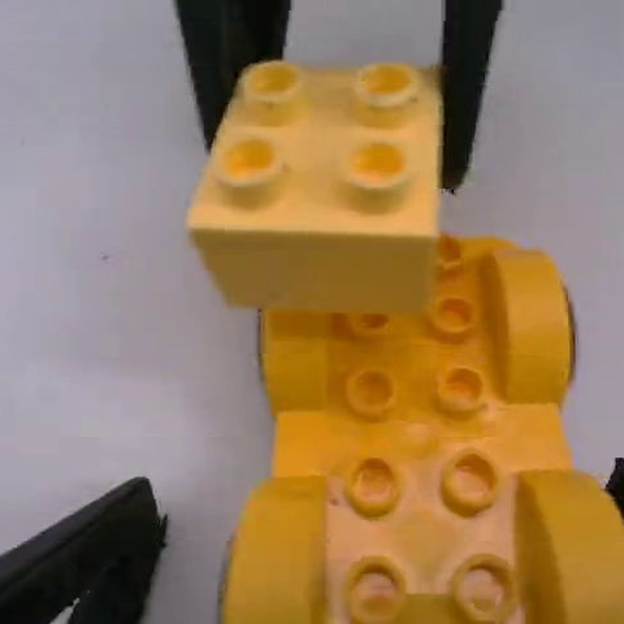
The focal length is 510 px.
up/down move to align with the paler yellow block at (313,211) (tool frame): Up by 2.2 inches
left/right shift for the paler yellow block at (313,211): Left by 0.4 inches
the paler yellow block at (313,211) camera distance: 2.6 inches
